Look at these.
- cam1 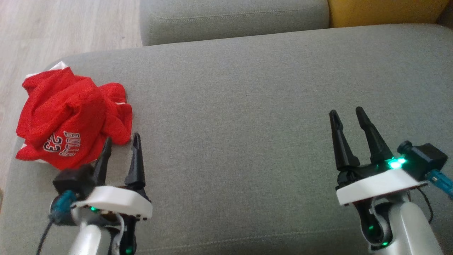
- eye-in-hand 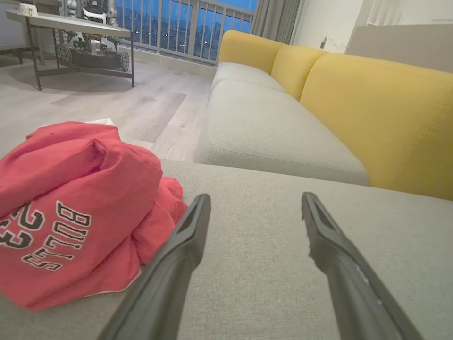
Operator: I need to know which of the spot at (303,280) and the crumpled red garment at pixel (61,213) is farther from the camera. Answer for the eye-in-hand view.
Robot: spot at (303,280)
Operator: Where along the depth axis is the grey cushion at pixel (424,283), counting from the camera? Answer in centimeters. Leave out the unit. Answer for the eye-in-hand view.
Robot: 27.8
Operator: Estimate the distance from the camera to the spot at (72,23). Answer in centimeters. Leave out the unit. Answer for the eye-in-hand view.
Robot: 146.9
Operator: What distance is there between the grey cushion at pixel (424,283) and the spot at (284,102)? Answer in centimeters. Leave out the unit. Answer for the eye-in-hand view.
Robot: 98.9
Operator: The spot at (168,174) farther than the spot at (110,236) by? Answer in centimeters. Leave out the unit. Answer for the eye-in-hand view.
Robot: 20.6
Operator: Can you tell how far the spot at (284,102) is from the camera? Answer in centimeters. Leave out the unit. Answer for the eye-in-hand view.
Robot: 113.4
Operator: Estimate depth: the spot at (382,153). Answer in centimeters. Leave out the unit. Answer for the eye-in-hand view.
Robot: 67.0
